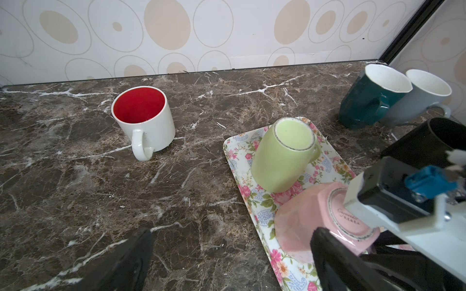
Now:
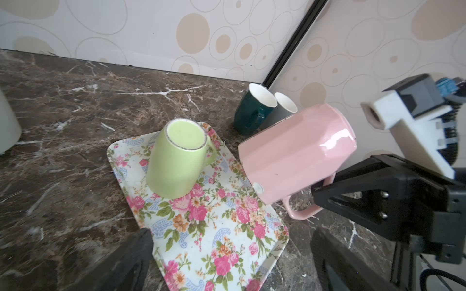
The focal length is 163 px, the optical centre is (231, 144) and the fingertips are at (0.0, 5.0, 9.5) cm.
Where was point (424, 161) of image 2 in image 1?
out of view
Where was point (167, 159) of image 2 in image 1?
[274, 157]
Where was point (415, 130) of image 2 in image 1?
out of view
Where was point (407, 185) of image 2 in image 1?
out of view
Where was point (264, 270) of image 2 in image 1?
out of view
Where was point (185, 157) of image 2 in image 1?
[292, 156]
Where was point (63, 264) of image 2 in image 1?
[201, 227]
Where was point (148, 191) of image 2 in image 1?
[253, 183]
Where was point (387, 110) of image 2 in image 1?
out of view
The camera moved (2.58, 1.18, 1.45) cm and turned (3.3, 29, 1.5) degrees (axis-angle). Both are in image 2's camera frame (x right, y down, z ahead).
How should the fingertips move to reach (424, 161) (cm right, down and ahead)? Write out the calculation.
Same point in image 1: out of view, so can't triangulate
Estimated depth ≈ 15.5 cm
Right of the camera ≈ 18.5 cm
Down from the camera ≈ 1.5 cm
Offset = (right, down, depth) − fingertips = (18.5, 1.5, 15.5) − (0.0, 5.0, 9.5) = (18.5, -3.5, 6.0) cm
Between the fingers? no
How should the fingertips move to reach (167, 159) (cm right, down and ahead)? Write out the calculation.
Same point in image 1: (274, 157)
Lens distortion: small
Without the rotation = (274, 157) rotated by (-3.3, -29, -1.5) degrees = (190, 167)
Parallax in x = 190 − 167 = 23 px
Pixels from centre = 190 − 231 = -41 px
Depth = (focal length × move right − pixels from centre × move ahead) ÷ parallax = (163 × 2.58 − (-41) × 1.45) ÷ 23 = (420.54 − (-59.45)) ÷ 23 = 479.99 ÷ 23 = 20.9 cm
Right of the camera ≈ -8.1 cm
Down from the camera ≈ 1.7 cm
Offset = (right, down, depth) − fingertips = (-8.1, 1.7, 20.9) − (0.0, 5.0, 9.5) = (-8.1, -3.3, 11.4) cm
Between the fingers? no
